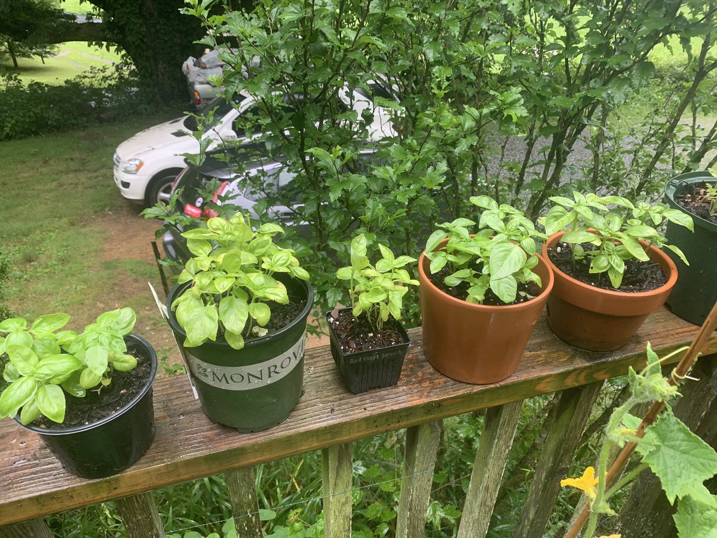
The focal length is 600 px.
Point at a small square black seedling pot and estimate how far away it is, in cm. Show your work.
Position in the image: (369, 363)
Opposite edges: (333, 358), (402, 366)
Size in pixels = sqrt((402 - 333)^2 + (366 - 358)^2) = 69 px
Actual size ≈ 8.3 cm
Distance = focal length * actual size / size in pixels = 600 * 8.3 / 69 = 72.2 cm
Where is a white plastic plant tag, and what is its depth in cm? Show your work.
Position in the image: (180, 348)
Opposite edges: (148, 282), (198, 398)
Size in pixels = sqrt((198 - 148)^2 + (398 - 282)^2) = 126 px
Actual size ≈ 14.2 cm
Distance = focal length * actual size / size in pixels = 600 * 14.2 / 126 = 67.6 cm
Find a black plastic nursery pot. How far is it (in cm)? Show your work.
Position in the image: (248, 370)
Opposite edges: (200, 399), (305, 337)
Size in pixels = sqrt((305 - 200)^2 + (399 - 337)^2) = 122 px
Actual size ≈ 13.3 cm
Distance = focal length * actual size / size in pixels = 600 * 13.3 / 122 = 65.4 cm
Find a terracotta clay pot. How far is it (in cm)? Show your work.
Position in the image: (477, 330)
Opposite edges: (423, 333), (534, 326)
Size in pixels = sqrt((534 - 423)^2 + (333 - 326)^2) = 111 px
Actual size ≈ 13.3 cm
Distance = focal length * actual size / size in pixels = 600 * 13.3 / 111 = 71.9 cm
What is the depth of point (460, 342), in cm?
72.3
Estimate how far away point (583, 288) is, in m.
0.748
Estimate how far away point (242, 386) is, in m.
0.654
